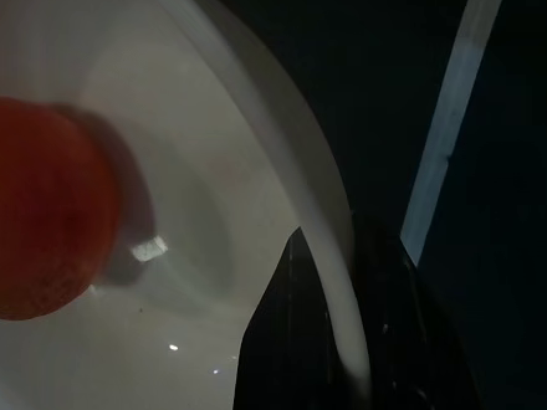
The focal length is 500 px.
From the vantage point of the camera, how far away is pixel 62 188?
0.12 meters

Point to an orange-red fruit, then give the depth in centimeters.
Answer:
[9,210], 11.1 centimeters

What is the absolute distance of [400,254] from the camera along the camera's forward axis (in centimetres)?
7.5

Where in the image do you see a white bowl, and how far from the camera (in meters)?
(177, 316), 0.155 meters

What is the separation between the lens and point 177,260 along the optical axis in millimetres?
147

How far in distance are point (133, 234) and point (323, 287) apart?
0.305ft

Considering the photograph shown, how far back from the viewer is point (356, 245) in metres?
0.07

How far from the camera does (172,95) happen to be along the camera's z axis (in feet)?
0.38

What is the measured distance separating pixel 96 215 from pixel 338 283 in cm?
8.8

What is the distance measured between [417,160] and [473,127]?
0.236 ft

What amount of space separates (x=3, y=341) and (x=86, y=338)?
0.03 meters

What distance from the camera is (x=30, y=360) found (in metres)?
0.17

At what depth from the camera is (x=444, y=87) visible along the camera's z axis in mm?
526

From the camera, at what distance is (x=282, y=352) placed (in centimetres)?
6.5

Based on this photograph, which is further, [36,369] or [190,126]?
[36,369]

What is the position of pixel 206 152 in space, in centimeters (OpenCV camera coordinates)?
(-1.6, -1.3, 12.0)

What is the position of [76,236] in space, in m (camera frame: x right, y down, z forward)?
(-0.050, 0.008, 0.130)

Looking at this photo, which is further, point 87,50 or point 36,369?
point 36,369
